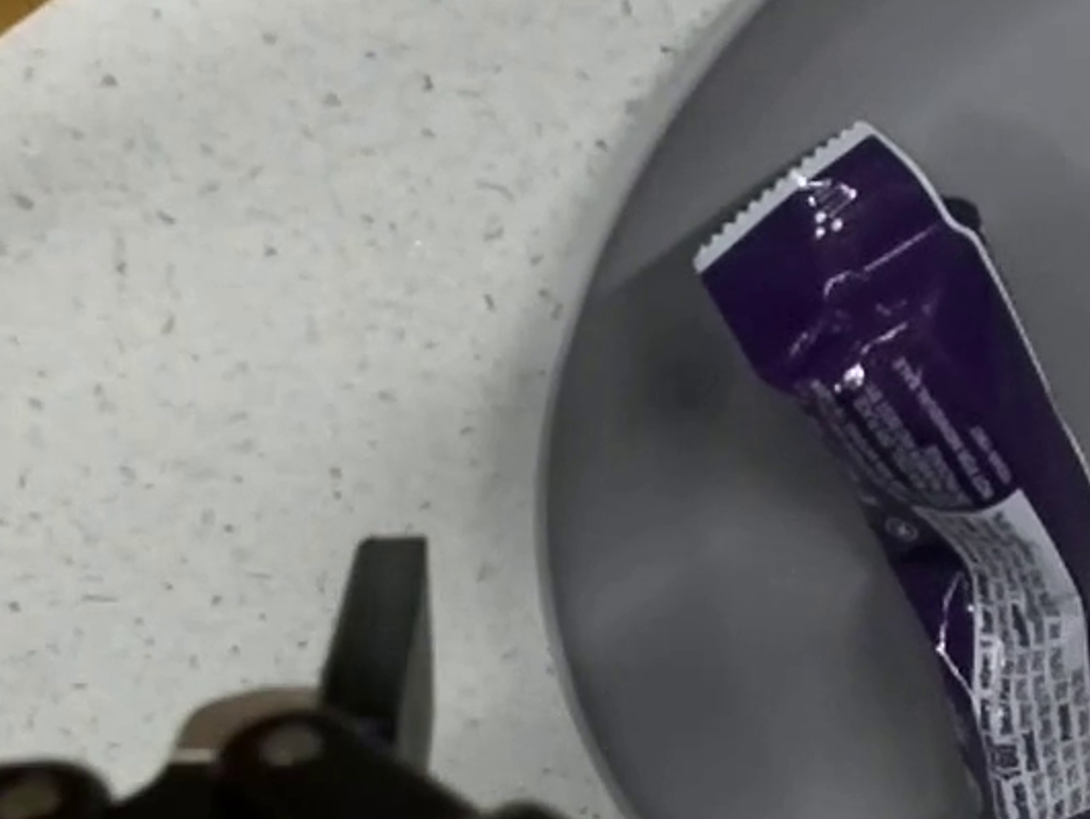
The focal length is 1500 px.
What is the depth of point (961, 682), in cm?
25.9
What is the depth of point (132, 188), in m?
0.252
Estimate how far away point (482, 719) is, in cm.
29.5
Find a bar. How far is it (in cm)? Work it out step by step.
Location: (953, 521)
Edge pixels: (874, 536), (1073, 442)
Size in pixels = √((1073 − 874)² + (536 − 442)²) = 220 px
Actual size ≈ 3.6 cm
Distance = focal length × actual size ÷ size in pixels = 1500 × 3.6 ÷ 220 = 24.5 cm
